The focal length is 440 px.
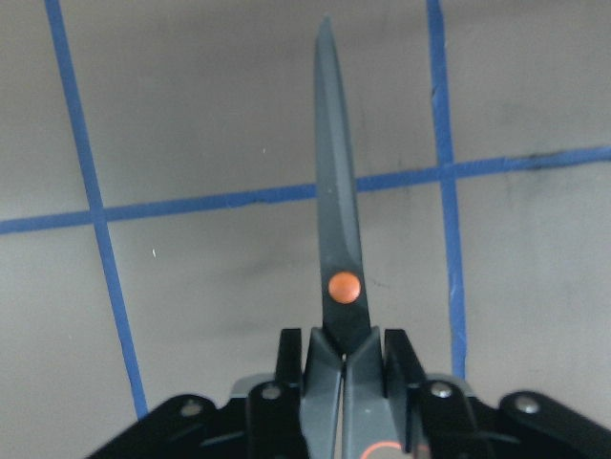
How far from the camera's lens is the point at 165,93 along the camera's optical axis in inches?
11.34

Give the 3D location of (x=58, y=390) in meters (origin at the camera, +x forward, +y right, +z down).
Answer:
(0.333, -0.190, 0.123)

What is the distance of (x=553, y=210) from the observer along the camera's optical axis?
0.28m

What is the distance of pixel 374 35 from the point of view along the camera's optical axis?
10.74 inches

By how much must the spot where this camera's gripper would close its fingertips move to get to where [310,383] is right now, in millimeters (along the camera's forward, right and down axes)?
(-15, -12, -7)

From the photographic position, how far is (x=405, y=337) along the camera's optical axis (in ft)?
0.50

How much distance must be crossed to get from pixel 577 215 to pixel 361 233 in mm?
138

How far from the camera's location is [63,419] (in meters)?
0.34

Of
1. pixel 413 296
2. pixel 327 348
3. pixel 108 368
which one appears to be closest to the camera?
pixel 327 348

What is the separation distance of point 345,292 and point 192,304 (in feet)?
0.65

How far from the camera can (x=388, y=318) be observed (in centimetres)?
30.6

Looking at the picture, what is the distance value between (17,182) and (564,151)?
0.36m

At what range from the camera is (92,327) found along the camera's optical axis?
322mm

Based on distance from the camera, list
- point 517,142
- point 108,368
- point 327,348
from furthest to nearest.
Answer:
point 108,368 → point 517,142 → point 327,348

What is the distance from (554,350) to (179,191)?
0.911 feet

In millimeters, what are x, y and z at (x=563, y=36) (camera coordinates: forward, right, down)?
(265, 153, -115)

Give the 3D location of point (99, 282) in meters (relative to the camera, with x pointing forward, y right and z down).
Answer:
(0.315, -0.150, 0.039)

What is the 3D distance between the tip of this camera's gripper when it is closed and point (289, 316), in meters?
0.15

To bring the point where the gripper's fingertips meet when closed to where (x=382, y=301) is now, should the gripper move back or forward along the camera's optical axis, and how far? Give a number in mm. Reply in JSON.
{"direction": "forward", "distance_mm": 143}

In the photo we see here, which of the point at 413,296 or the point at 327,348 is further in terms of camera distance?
the point at 413,296

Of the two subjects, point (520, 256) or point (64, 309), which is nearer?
point (520, 256)

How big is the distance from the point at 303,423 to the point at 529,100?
0.774 feet

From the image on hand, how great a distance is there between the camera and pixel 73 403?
0.33 metres

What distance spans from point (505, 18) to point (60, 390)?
40.1cm

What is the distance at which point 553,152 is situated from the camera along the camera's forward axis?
0.909ft

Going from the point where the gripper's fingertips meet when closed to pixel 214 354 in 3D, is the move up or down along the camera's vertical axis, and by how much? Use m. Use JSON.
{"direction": "down", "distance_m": 0.033}
